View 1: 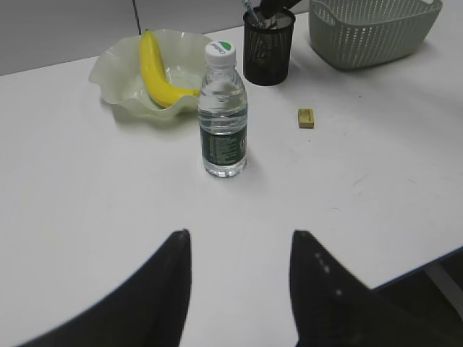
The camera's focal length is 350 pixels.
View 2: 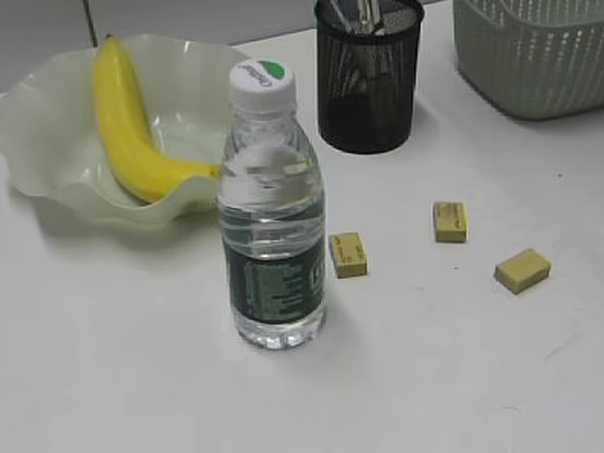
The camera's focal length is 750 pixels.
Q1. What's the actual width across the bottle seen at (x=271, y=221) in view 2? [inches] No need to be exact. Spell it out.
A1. Two inches

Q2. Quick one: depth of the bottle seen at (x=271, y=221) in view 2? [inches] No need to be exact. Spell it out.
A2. Fifteen inches

